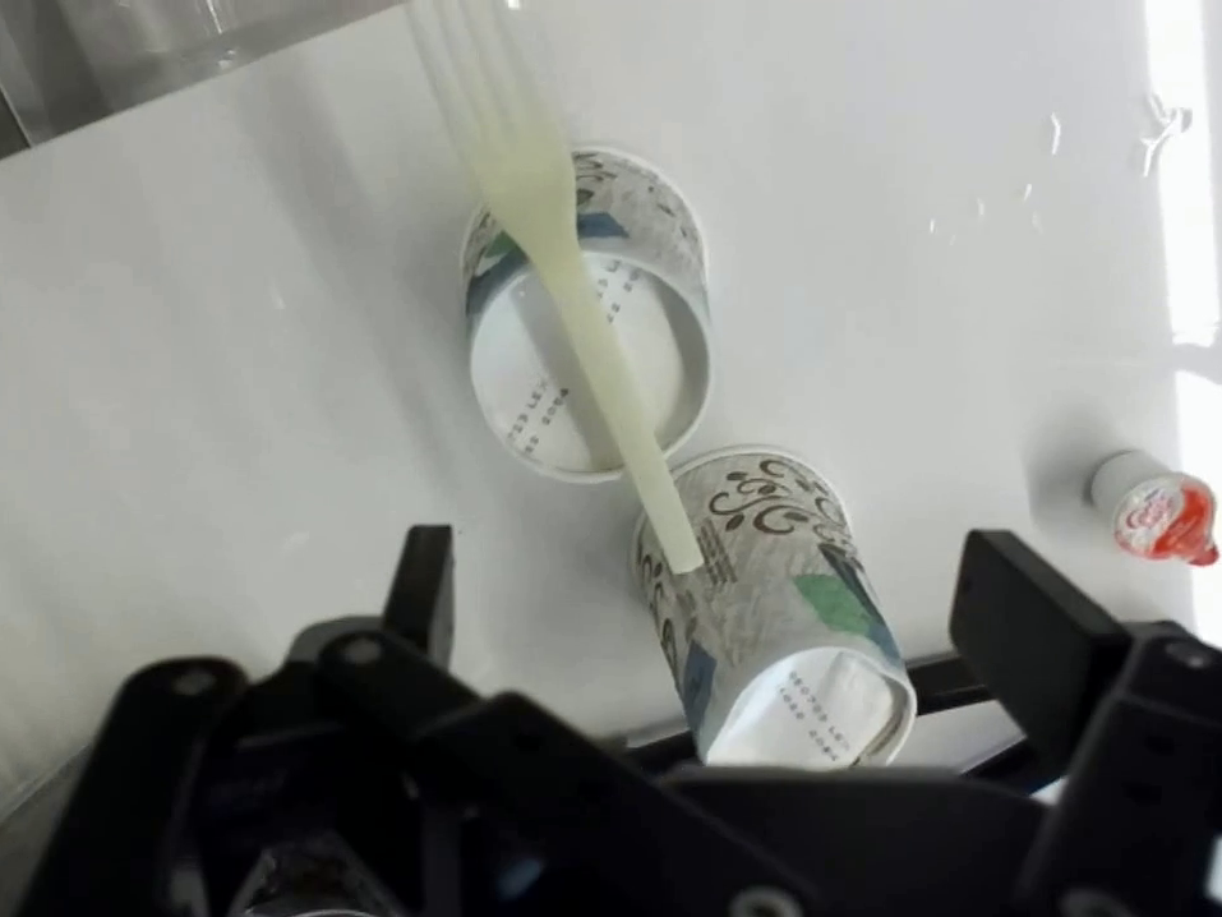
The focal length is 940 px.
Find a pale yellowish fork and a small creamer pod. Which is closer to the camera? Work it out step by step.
Pale yellowish fork: at (582, 300), depth ≈ 22.1 cm
Small creamer pod: at (1157, 503), depth ≈ 32.9 cm
Depths: 22.1 < 32.9
Closer: pale yellowish fork
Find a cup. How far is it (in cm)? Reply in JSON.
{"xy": [640, 337], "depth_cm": 22.8}
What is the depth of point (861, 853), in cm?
8.6
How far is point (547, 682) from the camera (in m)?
0.404
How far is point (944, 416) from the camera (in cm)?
35.0
